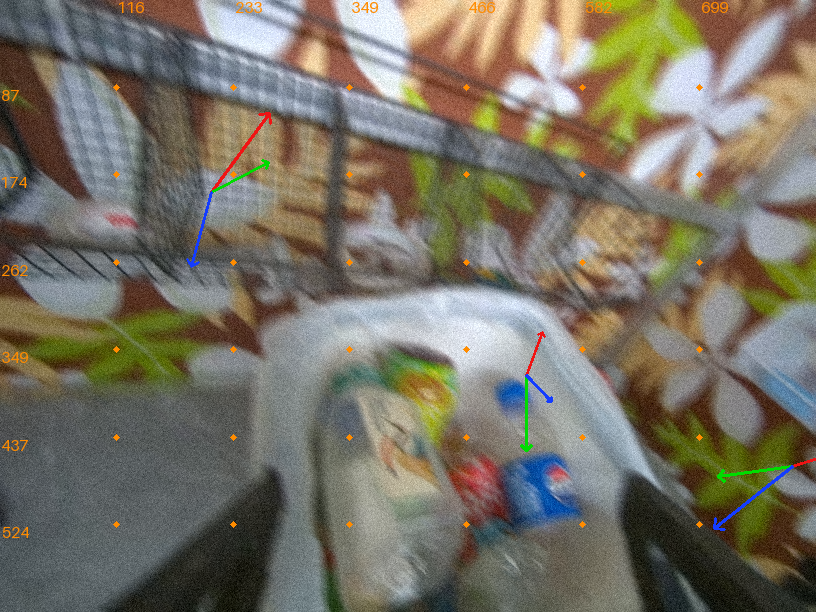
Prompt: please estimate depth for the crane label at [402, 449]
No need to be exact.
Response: 185 millimetres

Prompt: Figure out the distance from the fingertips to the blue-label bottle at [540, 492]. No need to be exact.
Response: 199 millimetres

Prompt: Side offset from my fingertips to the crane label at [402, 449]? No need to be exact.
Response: 25 millimetres left

